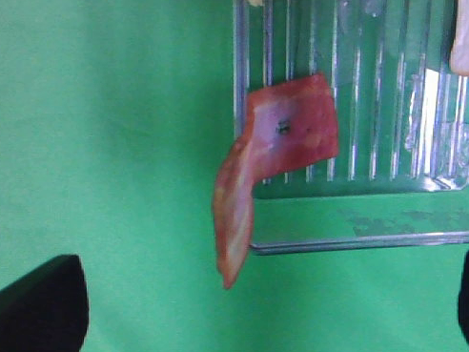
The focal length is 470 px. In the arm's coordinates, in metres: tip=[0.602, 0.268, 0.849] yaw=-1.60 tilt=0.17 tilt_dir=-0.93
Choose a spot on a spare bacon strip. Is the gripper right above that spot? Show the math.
Spare bacon strip: pixel (271, 145)
Spot straight below the gripper: (254, 221)
Gap right in the image: about 0.016 m
Gap up in the image: about 0.010 m
Image right, in the arm's axes = (cos(yaw), sin(yaw)) = (cos(-1.60), sin(-1.60)) = (-0.029, -1.000)
Image up, in the arm's axes = (-sin(yaw), cos(yaw)) = (1.000, -0.029)
Move = gap right * image right + gap up * image up = 0.016 * (-0.029, -1.000) + 0.010 * (1.000, -0.029) = (0.010, -0.016) m
Goal = tip + move = (0.602, 0.268) + (0.010, -0.016) = (0.612, 0.252) m
Length of the move = sqrt(0.010^2 + (-0.016)^2) = 0.019 m
Lined up (within 0.02 m)? 0.019 < 0.02, so yes
